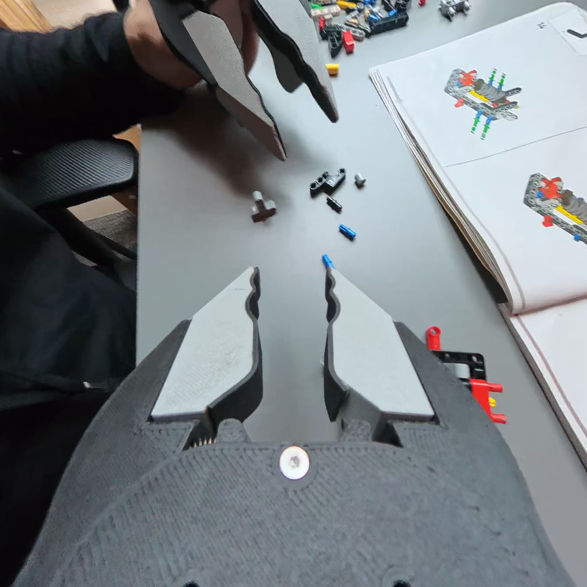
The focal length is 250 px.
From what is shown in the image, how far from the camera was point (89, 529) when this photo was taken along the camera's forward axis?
0.135ft

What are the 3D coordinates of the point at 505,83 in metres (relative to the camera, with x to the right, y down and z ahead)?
(0.190, -0.189, 0.221)

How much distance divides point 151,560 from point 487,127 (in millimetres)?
313

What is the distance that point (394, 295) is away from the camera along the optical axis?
186mm

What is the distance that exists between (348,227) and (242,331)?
152 millimetres

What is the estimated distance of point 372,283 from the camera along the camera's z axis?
0.628 feet

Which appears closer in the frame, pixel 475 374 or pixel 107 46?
pixel 475 374

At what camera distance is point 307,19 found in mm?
172

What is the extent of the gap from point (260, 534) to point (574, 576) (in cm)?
21.4

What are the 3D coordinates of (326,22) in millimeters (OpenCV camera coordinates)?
(37, -298, 271)

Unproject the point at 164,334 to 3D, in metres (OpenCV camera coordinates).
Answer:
(-0.106, 0.033, 0.203)

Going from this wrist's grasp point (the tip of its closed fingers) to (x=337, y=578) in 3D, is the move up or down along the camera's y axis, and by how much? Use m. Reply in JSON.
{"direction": "down", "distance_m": 0.057}

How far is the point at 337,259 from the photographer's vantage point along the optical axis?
201mm

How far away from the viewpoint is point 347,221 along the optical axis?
0.208 meters

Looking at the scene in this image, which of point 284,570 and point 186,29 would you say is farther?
point 186,29

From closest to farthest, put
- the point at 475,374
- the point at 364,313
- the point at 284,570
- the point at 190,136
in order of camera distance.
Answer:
1. the point at 284,570
2. the point at 364,313
3. the point at 475,374
4. the point at 190,136

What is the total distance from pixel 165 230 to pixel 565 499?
34.1 centimetres

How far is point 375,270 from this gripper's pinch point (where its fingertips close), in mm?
77

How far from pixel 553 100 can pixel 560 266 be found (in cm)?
15.9

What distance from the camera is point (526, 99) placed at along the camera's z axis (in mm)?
213

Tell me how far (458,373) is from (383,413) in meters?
0.111

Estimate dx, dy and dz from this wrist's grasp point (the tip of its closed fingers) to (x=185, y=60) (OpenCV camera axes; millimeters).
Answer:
(-73, -143, 13)

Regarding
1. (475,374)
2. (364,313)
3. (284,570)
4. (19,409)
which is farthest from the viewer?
(19,409)

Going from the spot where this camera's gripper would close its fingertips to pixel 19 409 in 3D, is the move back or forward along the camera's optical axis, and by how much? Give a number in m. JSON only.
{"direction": "forward", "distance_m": 0.027}

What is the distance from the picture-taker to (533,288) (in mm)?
160

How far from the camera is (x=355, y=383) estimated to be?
7.0 cm

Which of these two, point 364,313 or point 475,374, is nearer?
point 364,313
